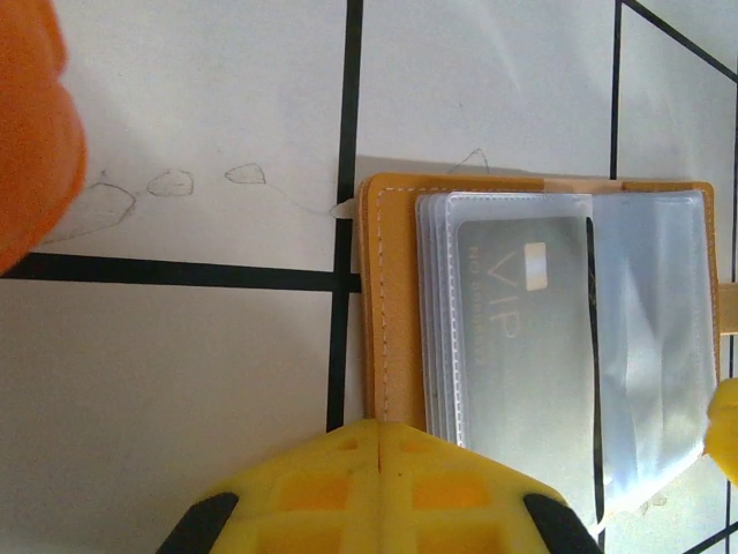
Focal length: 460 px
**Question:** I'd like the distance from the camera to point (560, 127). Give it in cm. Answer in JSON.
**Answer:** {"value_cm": 13.3}

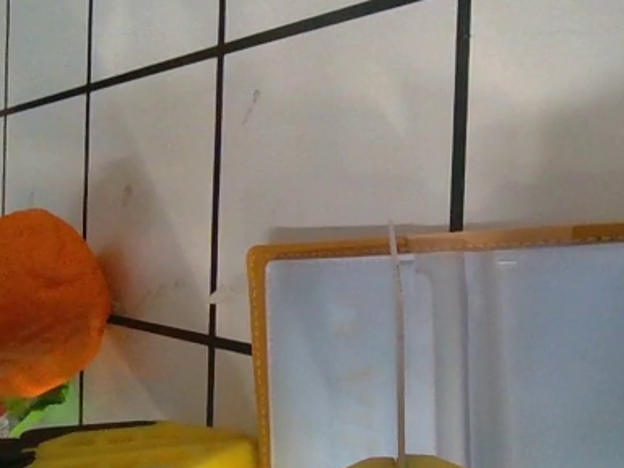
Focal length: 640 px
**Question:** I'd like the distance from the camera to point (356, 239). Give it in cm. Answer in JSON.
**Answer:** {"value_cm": 17.6}

